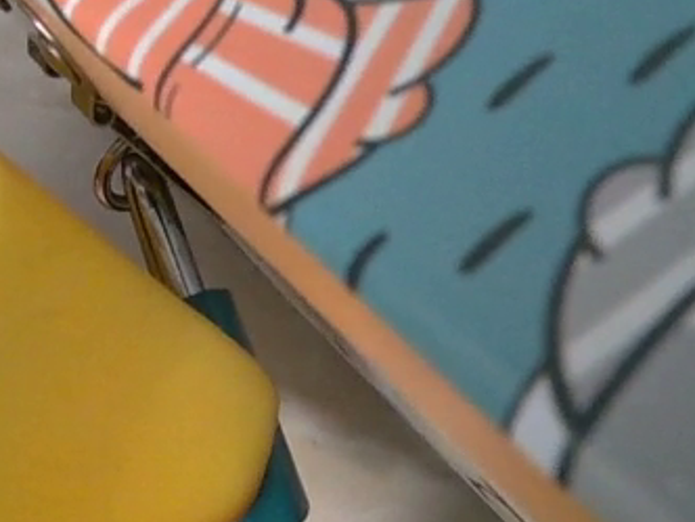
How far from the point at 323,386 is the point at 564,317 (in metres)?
0.083

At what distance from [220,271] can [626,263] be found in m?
0.100

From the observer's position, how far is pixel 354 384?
0.402 feet

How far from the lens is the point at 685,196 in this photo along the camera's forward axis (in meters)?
0.045

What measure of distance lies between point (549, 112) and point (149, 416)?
0.127ft

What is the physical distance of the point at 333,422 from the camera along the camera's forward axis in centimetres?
12.1

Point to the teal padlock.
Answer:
(275, 487)

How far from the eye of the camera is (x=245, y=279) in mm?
135

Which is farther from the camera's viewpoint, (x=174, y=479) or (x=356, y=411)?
(x=356, y=411)

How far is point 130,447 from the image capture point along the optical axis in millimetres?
65

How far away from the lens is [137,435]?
0.065m

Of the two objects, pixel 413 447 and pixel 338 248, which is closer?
pixel 338 248

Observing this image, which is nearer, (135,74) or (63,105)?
(135,74)

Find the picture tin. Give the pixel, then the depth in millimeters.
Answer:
[624, 116], 48 millimeters

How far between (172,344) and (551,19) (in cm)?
3.8

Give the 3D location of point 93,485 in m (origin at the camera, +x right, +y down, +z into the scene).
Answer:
(-0.020, 0.017, 0.062)

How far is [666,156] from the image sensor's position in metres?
0.046

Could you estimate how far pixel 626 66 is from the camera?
49mm

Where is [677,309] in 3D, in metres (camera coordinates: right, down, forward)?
(0.017, 0.002, 0.043)
